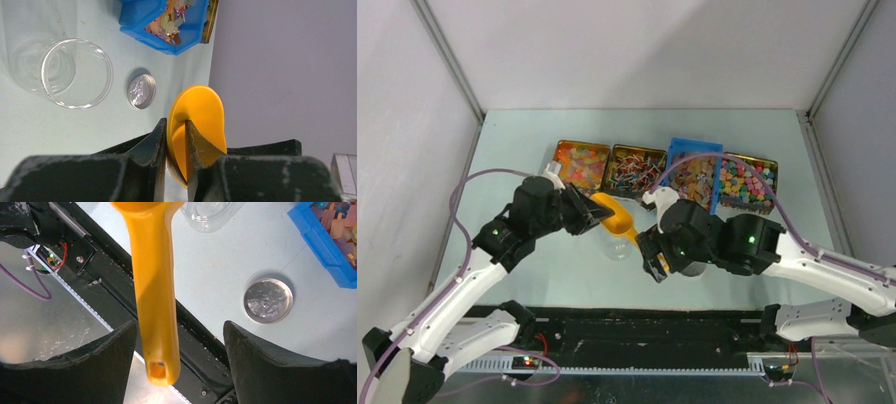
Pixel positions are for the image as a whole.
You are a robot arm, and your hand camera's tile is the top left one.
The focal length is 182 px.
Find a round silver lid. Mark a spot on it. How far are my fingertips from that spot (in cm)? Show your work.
Where the fingertips would meet: pixel (176, 123), depth ~ 14.9 cm
Round silver lid: pixel (142, 91), depth ~ 44.2 cm
Forward = object depth - fingertip depth = 44.2 - 14.9 = 29.3 cm
Right of the fingertips ~ -8.9 cm
Down from the fingertips ~ -4.3 cm
Straight-line distance = sqrt(forward**2 + right**2 + down**2) = sqrt(29.3**2 + (-8.9)**2 + (-4.3)**2) = 30.9 cm
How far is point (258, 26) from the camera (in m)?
0.727
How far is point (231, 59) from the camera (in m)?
0.802
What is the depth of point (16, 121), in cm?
24.7
